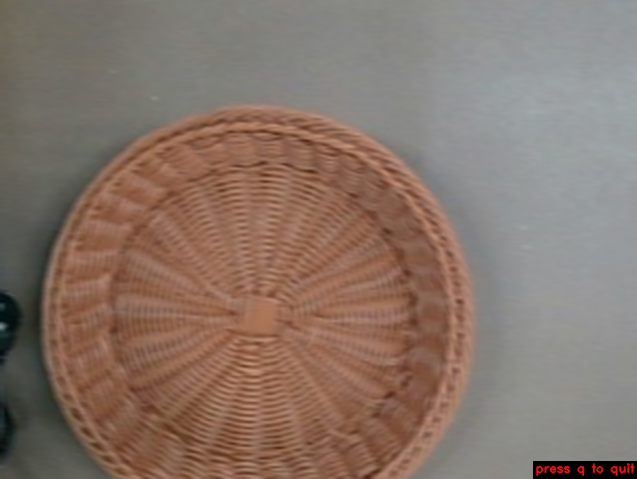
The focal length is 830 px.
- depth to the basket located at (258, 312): 59.7 centimeters
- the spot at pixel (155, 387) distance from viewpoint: 60.4 centimeters
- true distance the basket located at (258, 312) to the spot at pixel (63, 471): 19.7 centimeters
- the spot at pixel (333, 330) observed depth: 59.9 centimeters
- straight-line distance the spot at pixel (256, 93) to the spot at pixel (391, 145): 10.4 centimeters
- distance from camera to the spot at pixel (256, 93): 60.1 centimeters
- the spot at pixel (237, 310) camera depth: 59.8 centimeters
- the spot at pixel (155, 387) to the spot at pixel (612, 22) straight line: 42.0 centimeters
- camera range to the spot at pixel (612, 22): 59.7 centimeters
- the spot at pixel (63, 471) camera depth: 62.5 centimeters
